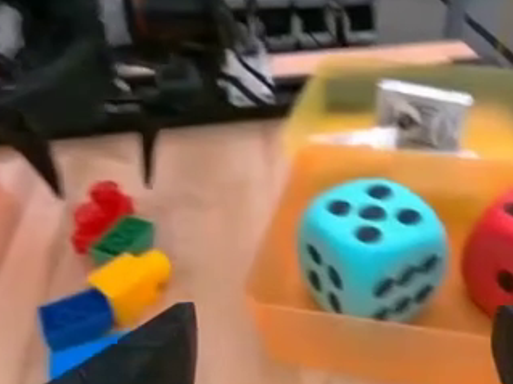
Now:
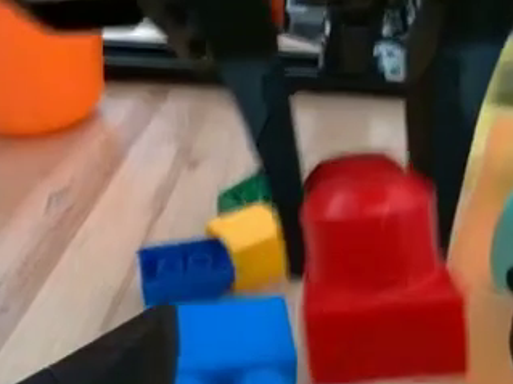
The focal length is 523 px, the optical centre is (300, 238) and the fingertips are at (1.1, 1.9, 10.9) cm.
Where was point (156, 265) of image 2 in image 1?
[54, 318]
